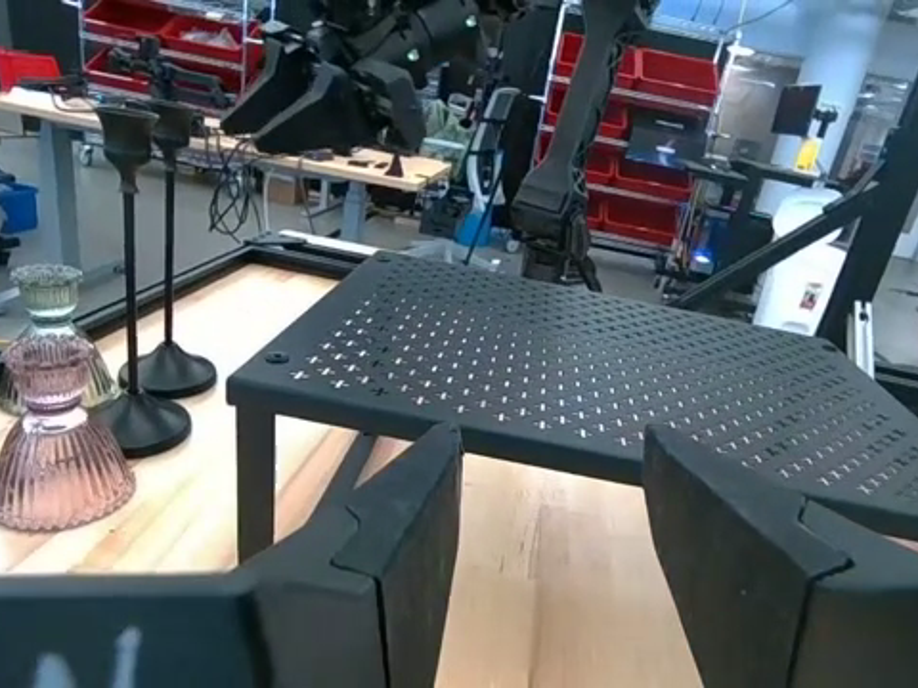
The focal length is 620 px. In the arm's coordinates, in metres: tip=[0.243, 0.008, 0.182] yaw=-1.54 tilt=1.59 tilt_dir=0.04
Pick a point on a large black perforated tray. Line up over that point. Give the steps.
Large black perforated tray: at (611, 364)
Where the gripper would land: below the image
Error right in the image: about 0.056 m
Error up in the image: about 0.199 m
Image right, in the arm's axes = (cos(yaw), sin(yaw)) = (cos(-1.54), sin(-1.54)) = (0.031, -1.000)
Image up, in the arm's axes = (-sin(yaw), cos(yaw)) = (1.000, 0.031)
Move = error right * image right + error up * image up = 0.056 * (0.031, -1.000) + 0.199 * (1.000, 0.031) = (0.201, -0.050) m
Goal = tip + move = (0.243, 0.008) + (0.201, -0.050) = (0.444, -0.042) m
Length of the move = sqrt(0.201^2 + (-0.050)^2) = 0.207 m
Already lined up (within 0.02 m)? 0.207 >= 0.02, so no
